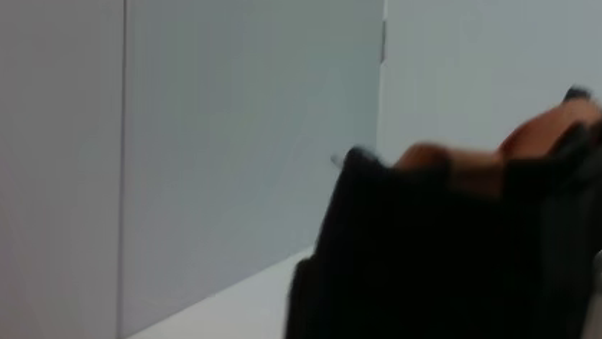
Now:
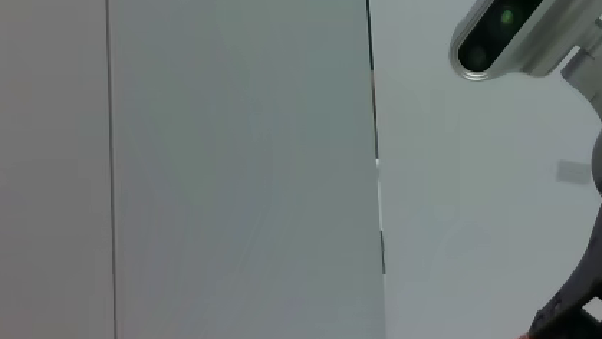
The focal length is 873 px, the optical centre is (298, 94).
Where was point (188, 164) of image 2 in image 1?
out of view
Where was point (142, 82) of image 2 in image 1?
out of view
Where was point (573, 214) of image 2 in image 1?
[576, 6]
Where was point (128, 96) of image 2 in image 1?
out of view
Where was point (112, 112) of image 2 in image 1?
out of view
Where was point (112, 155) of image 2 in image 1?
out of view
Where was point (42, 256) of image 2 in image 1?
out of view
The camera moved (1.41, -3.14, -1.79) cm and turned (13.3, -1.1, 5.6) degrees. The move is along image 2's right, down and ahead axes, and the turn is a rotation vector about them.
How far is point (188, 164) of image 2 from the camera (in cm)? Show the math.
Match in image 1: out of view, so can't triangulate
Estimated depth ≈ 64.0 cm
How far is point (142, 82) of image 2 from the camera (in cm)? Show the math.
Match in image 1: out of view, so can't triangulate
Estimated depth ≈ 60.5 cm
